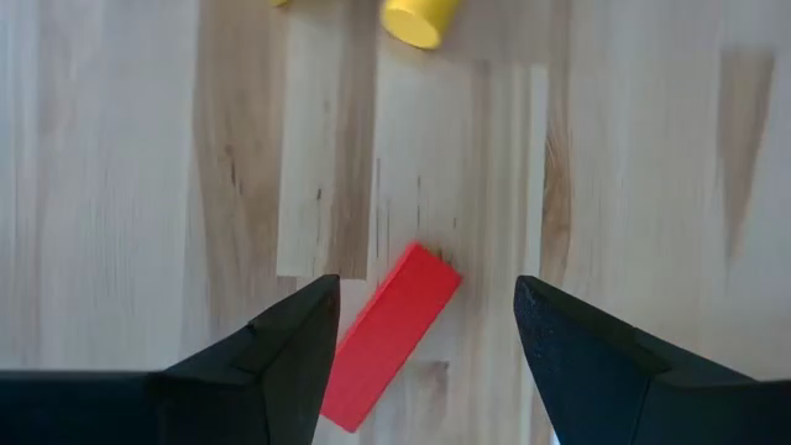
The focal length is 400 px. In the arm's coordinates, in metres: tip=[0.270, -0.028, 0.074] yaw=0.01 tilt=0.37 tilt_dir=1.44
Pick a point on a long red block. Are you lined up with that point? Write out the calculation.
Long red block: pixel (415, 291)
Going straight down, the gripper lands at: (412, 271)
Offset right in the image ≈ 0.001 m
Offset up in the image ≈ -0.009 m
Image right, in the arm's axes = (cos(yaw), sin(yaw)) = (cos(0.01), sin(0.01)) = (1.000, 0.010)
Image up, in the arm's axes = (-sin(yaw), cos(yaw)) = (-0.010, 1.000)
Move = offset right × image right + offset up × image up = 0.001 × (1.000, 0.010) + (-0.009) × (-0.010, 1.000) = (0.001, -0.009) m
Target = tip + move = (0.270, -0.028) + (0.001, -0.009) = (0.271, -0.037) m
Distance to move = √(0.001² + (-0.009)²) = 0.009 m
Lined up (within 0.02 m)? 0.009 < 0.02, so yes
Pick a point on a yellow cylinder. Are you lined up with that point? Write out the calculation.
Yellow cylinder: pixel (415, 19)
Going straight down, the gripper lands at: (412, 271)
Offset right in the image ≈ 0.000 m
Offset up in the image ≈ 0.111 m
Image right, in the arm's axes = (cos(yaw), sin(yaw)) = (cos(0.01), sin(0.01)) = (1.000, 0.010)
Image up, in the arm's axes = (-sin(yaw), cos(yaw)) = (-0.010, 1.000)
Move = offset right × image right + offset up × image up = 0.000 × (1.000, 0.010) + 0.111 × (-0.010, 1.000) = (-0.001, 0.111) m
Target = tip + move = (0.270, -0.028) + (-0.001, 0.111) = (0.269, 0.083) m
Distance to move = √((-0.001)² + 0.111²) = 0.111 m
Lined up (within 0.02 m)? 0.111 ≥ 0.02, so no
